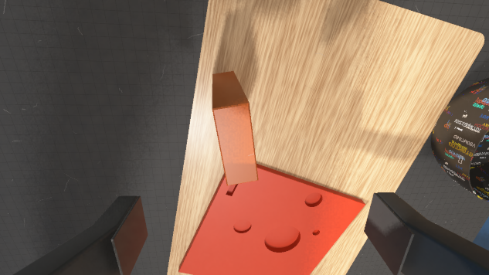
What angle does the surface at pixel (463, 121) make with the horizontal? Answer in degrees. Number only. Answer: 84
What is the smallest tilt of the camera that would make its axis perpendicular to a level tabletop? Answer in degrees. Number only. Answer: 25
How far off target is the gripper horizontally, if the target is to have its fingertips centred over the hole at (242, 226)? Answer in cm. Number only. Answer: 16
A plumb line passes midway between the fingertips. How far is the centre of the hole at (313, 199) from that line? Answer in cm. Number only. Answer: 16
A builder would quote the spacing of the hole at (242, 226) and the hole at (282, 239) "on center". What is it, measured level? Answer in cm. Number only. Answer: 6
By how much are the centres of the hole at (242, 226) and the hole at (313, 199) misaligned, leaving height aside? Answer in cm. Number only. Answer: 10
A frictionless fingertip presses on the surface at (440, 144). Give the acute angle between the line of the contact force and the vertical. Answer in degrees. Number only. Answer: 77
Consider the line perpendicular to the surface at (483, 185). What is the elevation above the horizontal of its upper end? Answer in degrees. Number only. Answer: 8
